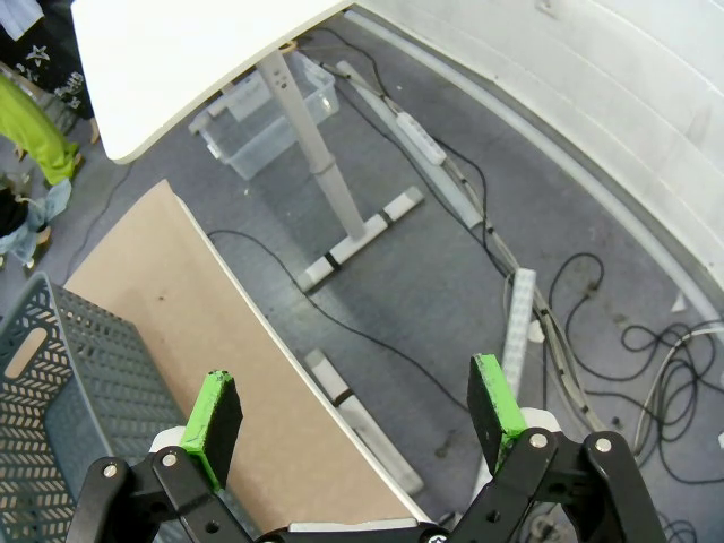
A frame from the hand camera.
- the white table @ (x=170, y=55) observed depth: 21.6 in
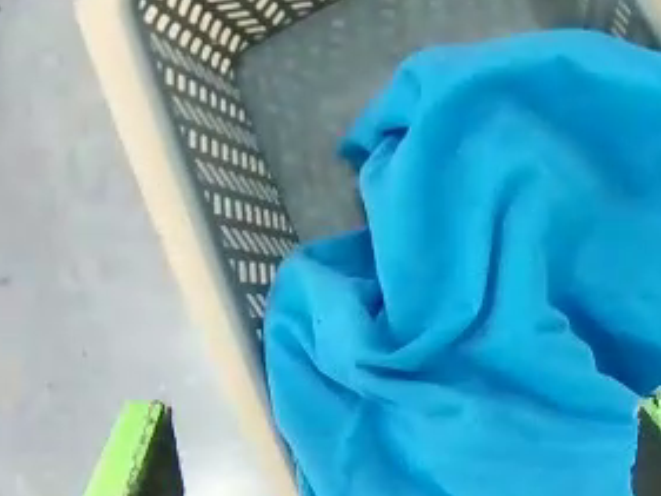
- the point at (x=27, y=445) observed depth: 60.3 in
